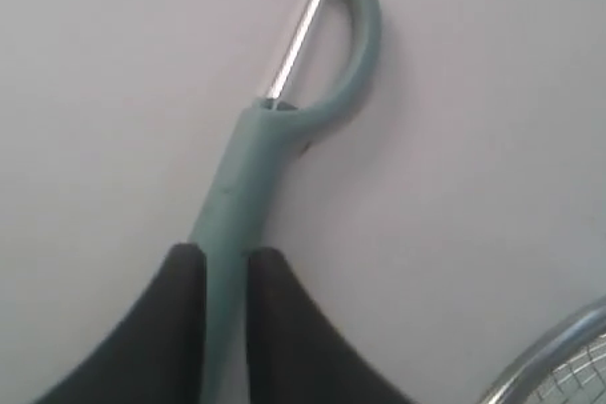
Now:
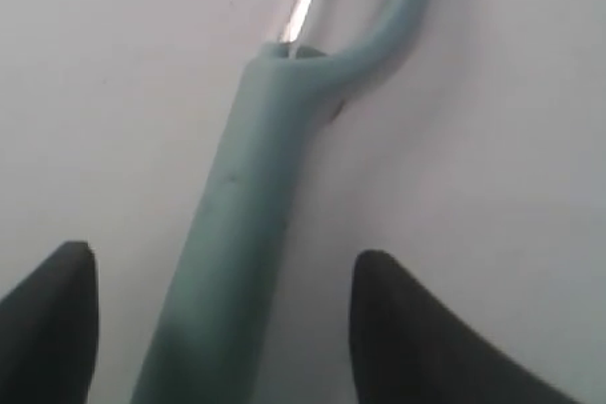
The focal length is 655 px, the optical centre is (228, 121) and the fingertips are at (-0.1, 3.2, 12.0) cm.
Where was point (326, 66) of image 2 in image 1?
[299, 115]
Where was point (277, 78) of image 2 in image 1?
[263, 122]
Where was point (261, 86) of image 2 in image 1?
[252, 126]
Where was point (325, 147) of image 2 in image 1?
[295, 175]
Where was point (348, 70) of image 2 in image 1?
[315, 118]
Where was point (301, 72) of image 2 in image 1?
[281, 119]
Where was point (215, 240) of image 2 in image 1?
[213, 232]
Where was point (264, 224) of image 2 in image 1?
[249, 225]
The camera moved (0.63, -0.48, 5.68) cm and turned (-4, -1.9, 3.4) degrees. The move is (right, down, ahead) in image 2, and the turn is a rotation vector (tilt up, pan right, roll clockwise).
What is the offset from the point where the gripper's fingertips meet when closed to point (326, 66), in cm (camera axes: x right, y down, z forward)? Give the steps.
Match in image 1: (299, 115)
Lens distortion: small
With the camera's turn undone = (299, 115) rotated by (4, 1.9, -3.4) degrees = (319, 64)
Disparity in x = 319 - 326 = -7 px, too small to triangulate
Depth by eye ~ 14.3 cm
Right of the camera = (x - centre x) * depth / focal length = (326 - 228) * 14.3 / 655 = 2.1 cm
Down from the camera = (y - centre y) * depth / focal length = (66 - 121) * 14.3 / 655 = -1.2 cm
From the fingertips = (right, down, depth) - fingertips = (2.1, -1.2, 14.3) - (-0.1, 3.2, 12.0) = (2.2, -4.4, 2.3) cm
Between the fingers? no
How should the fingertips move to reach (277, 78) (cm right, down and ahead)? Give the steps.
Match in image 1: (263, 122)
Lens distortion: small
With the camera's turn undone = (263, 122) rotated by (4, 1.9, -3.4) degrees = (284, 73)
Disparity in x = 284 - 277 = 7 px, too small to triangulate
Depth by eye ~ 13.9 cm
Right of the camera = (x - centre x) * depth / focal length = (277 - 228) * 13.9 / 655 = 1.0 cm
Down from the camera = (y - centre y) * depth / focal length = (78 - 121) * 13.9 / 655 = -0.9 cm
From the fingertips = (right, down, depth) - fingertips = (1.0, -0.9, 13.9) - (-0.1, 3.2, 12.0) = (1.1, -4.1, 1.9) cm
Between the fingers? no
